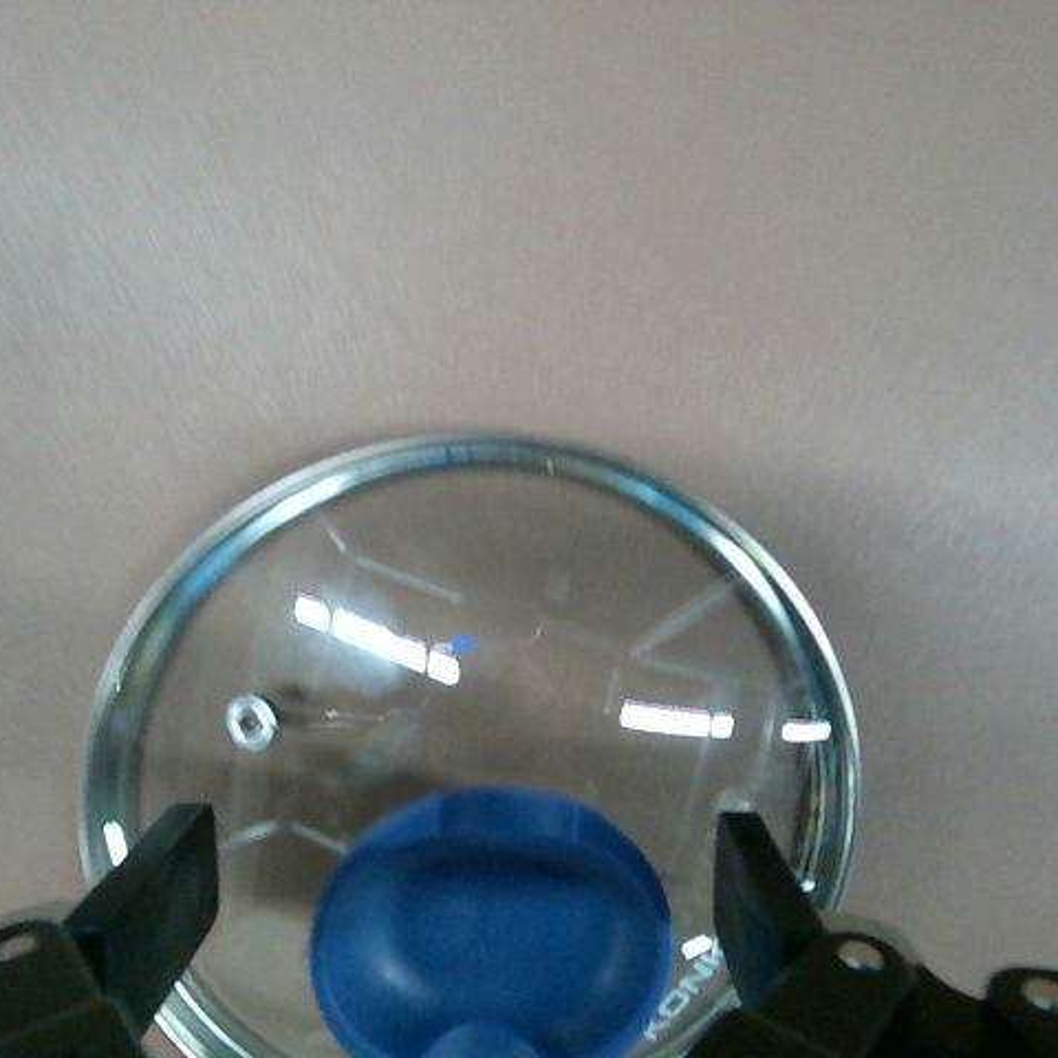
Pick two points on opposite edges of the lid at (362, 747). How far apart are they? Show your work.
Real size ≈ 17.2 cm
Edge pixels: (90, 749), (853, 744)
Size in the image = √((853 - 90)² + (749 - 744)²) = 763 px
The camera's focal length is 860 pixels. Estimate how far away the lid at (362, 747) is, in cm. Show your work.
Depth = focal length · real size / size in the image = 860 · 17.2 / 763 = 19.4 cm
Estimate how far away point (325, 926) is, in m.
0.144
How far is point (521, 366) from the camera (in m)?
0.184
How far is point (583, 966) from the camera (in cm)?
14.4
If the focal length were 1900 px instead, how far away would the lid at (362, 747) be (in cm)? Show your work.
Depth = focal length · real size / size in the image = 1900 · 17.2 / 763 = 42.8 cm
